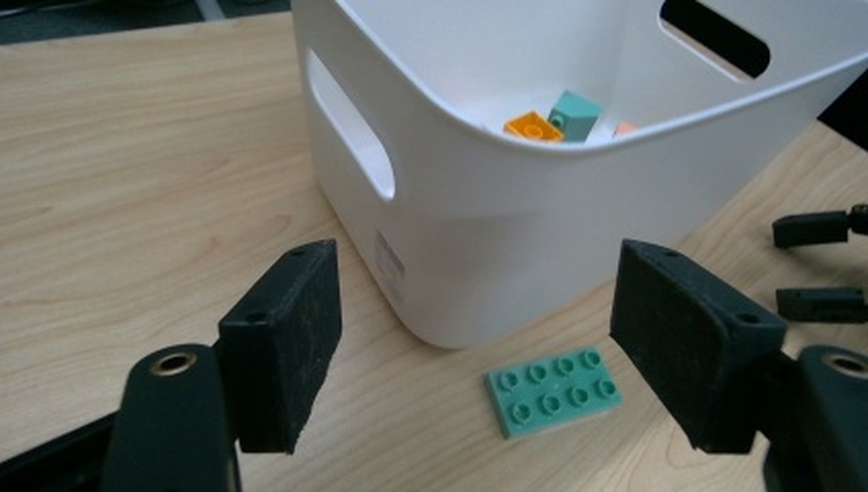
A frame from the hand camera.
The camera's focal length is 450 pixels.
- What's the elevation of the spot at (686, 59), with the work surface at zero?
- 82 mm
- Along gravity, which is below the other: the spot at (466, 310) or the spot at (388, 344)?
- the spot at (388, 344)
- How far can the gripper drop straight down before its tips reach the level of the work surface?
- 125 mm
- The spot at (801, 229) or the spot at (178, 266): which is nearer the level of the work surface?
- the spot at (178, 266)
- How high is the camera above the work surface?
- 218 mm
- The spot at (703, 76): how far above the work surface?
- 80 mm
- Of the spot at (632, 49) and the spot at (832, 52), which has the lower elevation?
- the spot at (632, 49)
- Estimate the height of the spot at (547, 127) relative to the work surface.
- 28 mm
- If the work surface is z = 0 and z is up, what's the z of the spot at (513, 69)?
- 41 mm
